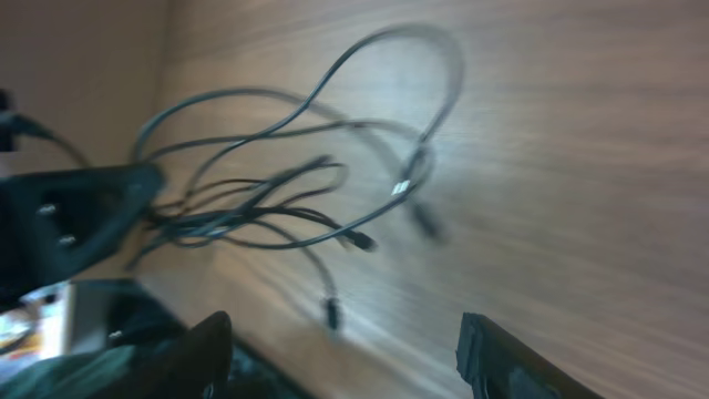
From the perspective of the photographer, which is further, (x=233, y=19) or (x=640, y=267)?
(x=233, y=19)

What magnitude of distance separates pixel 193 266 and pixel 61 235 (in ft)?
1.685

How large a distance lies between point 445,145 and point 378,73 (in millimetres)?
129

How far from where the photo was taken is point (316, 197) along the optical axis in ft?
1.591

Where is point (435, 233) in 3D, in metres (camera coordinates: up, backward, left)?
(-0.036, -0.373, -0.088)

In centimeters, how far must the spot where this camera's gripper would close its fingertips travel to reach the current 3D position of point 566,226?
27.3

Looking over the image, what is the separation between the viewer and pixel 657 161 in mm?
263

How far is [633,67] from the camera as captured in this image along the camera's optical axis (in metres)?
0.275

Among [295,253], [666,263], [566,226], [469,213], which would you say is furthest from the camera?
[295,253]

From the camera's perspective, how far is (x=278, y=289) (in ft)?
1.731

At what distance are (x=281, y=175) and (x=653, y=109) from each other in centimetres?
42.4

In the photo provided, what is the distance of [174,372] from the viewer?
6.4cm

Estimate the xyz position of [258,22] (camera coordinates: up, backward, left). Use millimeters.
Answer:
(290, -590, 152)

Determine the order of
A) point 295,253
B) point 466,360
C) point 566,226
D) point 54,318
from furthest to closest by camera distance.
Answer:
point 54,318
point 295,253
point 566,226
point 466,360

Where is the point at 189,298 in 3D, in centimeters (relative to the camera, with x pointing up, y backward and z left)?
(-19.4, -69.3, 31.2)

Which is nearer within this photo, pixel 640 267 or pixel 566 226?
pixel 640 267

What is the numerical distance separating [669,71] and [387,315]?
33.0 centimetres

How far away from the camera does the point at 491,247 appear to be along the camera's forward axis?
0.337 metres

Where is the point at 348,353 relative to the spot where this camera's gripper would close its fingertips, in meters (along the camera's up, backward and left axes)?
(-0.155, -0.346, 0.003)

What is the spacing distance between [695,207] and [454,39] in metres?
0.248

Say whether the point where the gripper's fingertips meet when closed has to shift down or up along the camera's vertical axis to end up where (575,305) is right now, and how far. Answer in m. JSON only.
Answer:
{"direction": "down", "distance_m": 0.053}

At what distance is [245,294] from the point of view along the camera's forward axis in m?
0.580

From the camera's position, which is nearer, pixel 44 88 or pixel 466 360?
pixel 466 360

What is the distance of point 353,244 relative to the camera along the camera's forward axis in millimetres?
441

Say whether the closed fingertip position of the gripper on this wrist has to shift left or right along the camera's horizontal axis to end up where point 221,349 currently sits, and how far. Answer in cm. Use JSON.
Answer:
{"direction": "left", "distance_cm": 3.1}

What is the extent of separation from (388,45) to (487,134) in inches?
6.55

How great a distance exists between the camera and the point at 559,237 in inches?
11.86
